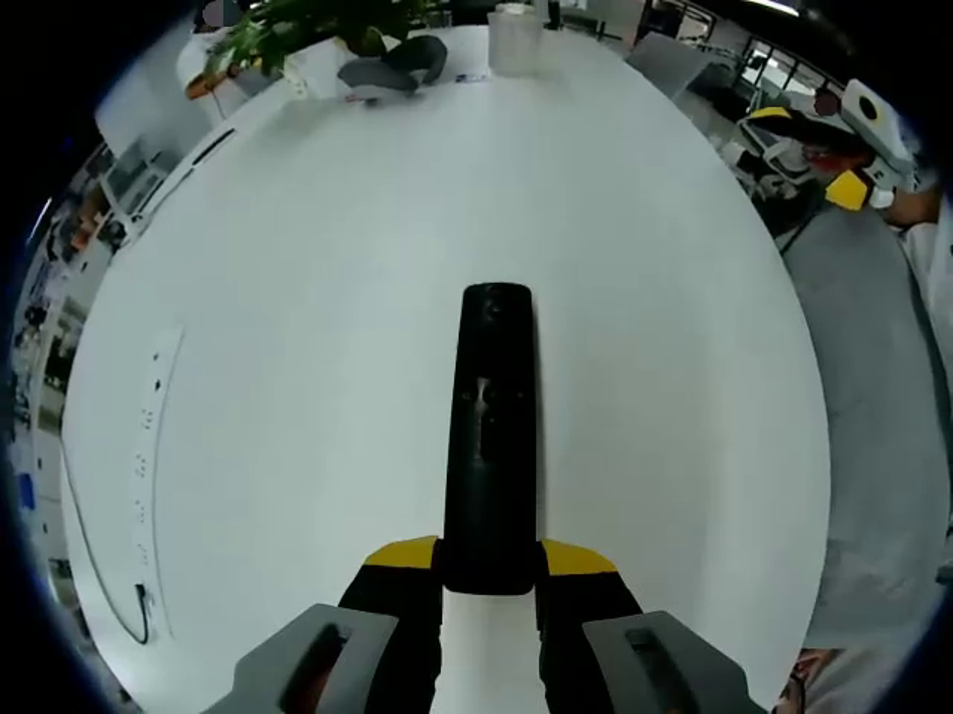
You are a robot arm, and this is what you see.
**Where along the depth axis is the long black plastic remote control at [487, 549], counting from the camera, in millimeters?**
104

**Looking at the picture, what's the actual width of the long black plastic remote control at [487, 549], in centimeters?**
3.5

